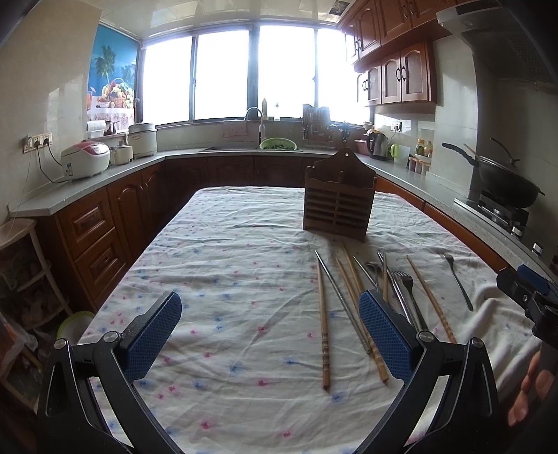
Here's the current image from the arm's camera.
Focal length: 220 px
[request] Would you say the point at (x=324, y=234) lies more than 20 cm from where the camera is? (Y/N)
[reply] Y
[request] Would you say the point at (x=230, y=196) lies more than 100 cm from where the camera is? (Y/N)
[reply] N
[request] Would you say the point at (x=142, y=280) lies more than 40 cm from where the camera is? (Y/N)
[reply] N
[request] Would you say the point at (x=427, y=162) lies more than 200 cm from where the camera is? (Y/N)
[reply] N
